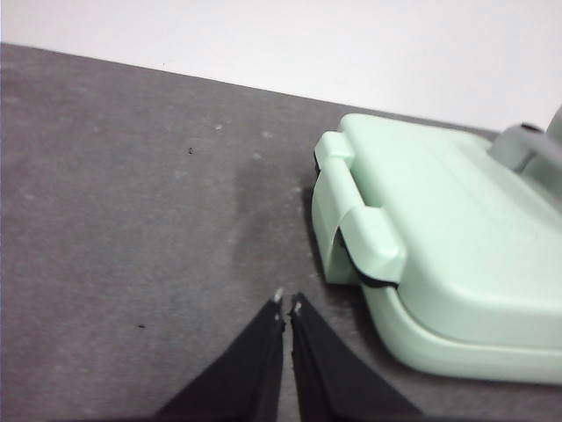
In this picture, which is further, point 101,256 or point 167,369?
point 101,256

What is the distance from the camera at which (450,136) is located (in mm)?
398

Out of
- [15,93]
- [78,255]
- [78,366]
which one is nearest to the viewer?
[78,366]

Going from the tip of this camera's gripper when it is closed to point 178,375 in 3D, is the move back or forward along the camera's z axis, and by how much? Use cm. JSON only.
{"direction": "forward", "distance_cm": 9.7}

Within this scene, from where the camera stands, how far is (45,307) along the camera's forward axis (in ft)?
0.778

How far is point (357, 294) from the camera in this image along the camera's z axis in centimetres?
30.7

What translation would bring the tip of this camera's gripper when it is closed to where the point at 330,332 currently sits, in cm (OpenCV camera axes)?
(0.9, -0.1, -2.8)

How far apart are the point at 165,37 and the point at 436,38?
17.58 inches

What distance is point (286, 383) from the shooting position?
0.232 m

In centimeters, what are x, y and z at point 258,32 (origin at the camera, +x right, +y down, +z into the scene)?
(-4.7, -28.7, 64.1)

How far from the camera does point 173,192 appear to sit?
365mm

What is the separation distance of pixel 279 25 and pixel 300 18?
3.5cm

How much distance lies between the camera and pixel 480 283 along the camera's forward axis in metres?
0.208

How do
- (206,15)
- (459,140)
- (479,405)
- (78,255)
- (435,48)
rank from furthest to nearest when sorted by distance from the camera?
(435,48) → (206,15) → (459,140) → (78,255) → (479,405)

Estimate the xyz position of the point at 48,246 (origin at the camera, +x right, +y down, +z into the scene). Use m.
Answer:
(-0.165, 0.024, 0.277)

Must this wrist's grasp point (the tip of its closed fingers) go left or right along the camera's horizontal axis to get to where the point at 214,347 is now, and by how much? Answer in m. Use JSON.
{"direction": "left", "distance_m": 0.045}

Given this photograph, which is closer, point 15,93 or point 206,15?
point 15,93

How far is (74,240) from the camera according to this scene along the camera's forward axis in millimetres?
288

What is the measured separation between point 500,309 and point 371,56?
1.884 feet

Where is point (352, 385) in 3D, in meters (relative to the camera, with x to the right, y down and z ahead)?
(0.012, 0.032, 0.074)

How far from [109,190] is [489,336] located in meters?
0.306

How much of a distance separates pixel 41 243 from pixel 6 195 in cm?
6.9

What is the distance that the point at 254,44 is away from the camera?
2.137 feet

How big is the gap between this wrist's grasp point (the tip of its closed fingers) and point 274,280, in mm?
177

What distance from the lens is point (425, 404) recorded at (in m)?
0.239

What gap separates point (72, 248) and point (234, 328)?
12.9 centimetres

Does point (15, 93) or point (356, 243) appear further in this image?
point (15, 93)
